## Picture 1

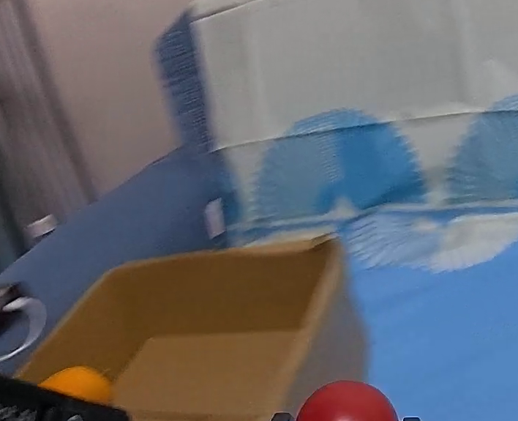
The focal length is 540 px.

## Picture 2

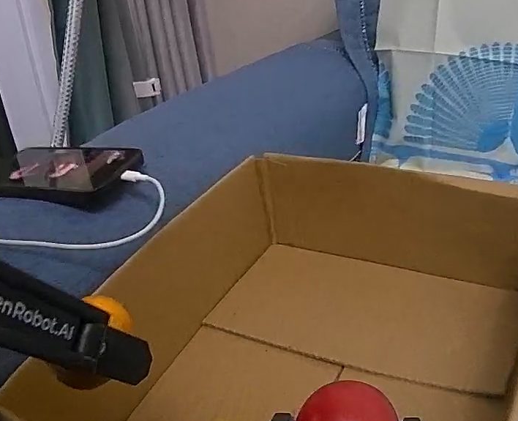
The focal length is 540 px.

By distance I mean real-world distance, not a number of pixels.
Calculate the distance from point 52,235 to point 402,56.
516 mm
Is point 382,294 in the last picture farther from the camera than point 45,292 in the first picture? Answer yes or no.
no
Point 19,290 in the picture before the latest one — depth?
549 mm
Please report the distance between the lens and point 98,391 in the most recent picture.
367 mm
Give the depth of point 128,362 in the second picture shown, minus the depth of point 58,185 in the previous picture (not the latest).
-1024 mm
